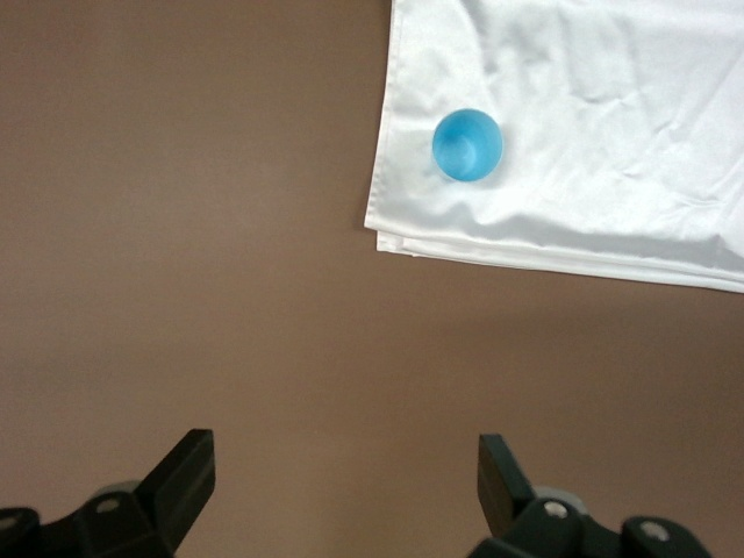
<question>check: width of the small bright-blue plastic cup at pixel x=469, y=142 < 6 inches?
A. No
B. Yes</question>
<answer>B. Yes</answer>
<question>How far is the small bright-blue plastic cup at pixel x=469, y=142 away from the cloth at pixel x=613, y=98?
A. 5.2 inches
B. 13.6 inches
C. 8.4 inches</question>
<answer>C. 8.4 inches</answer>
